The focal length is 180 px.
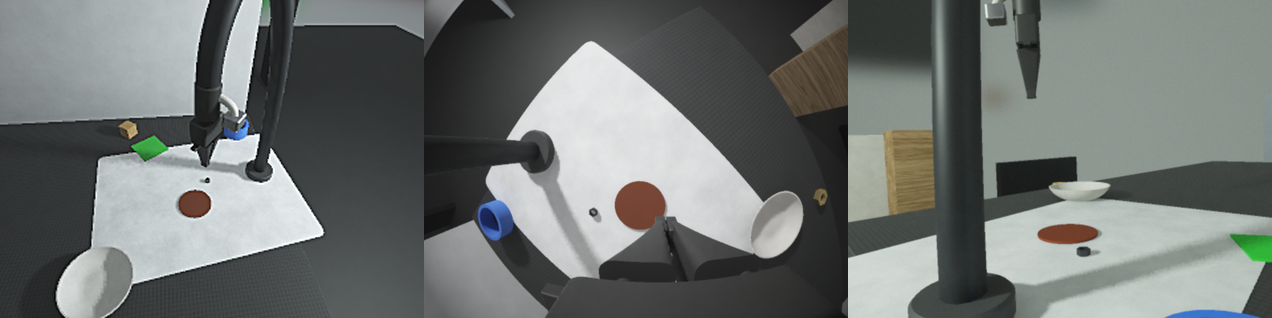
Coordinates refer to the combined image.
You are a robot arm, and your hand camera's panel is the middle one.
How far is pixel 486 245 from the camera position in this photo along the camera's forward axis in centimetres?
41.6

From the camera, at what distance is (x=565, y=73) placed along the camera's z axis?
0.348 metres

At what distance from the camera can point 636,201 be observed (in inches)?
13.40

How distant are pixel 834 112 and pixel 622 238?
7.287 ft

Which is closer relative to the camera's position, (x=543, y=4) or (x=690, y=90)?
(x=690, y=90)

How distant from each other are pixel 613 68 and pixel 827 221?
70.3 centimetres

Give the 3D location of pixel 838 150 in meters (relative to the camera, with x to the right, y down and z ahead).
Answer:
(2.041, -0.110, 1.038)

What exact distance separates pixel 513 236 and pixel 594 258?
8.94 inches

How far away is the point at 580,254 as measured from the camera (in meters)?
0.359

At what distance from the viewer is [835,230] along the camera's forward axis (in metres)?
0.300

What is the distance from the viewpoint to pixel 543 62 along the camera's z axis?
1.238 metres

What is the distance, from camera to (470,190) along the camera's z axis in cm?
134.7

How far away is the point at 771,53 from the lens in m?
1.085

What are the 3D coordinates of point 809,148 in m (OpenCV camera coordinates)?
(0.421, -0.029, 0.309)

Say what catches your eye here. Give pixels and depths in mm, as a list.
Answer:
- coaster (639, 205): 340 mm
- nut (591, 213): 347 mm
- bowl (776, 224): 317 mm

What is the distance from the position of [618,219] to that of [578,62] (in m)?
0.336

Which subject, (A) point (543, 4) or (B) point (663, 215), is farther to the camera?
(A) point (543, 4)
